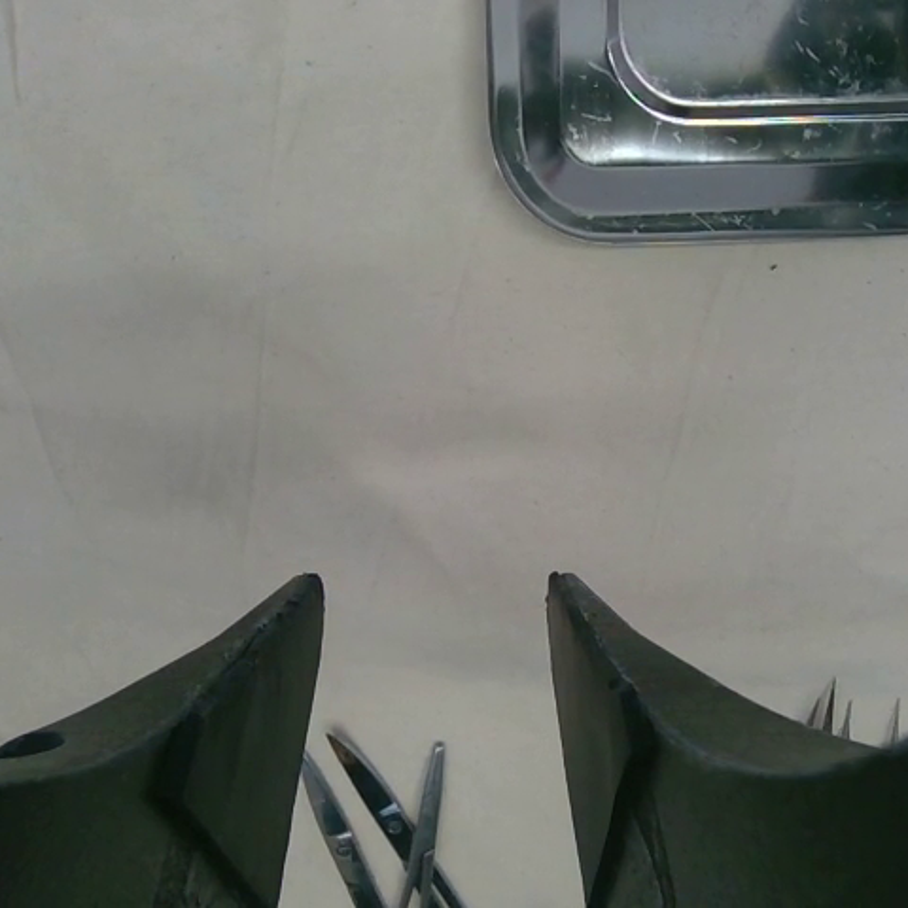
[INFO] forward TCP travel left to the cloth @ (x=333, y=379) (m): 0.092
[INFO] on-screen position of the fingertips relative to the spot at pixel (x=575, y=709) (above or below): above
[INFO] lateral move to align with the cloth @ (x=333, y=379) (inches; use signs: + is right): -1.4
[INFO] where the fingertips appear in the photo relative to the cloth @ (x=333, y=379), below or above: below
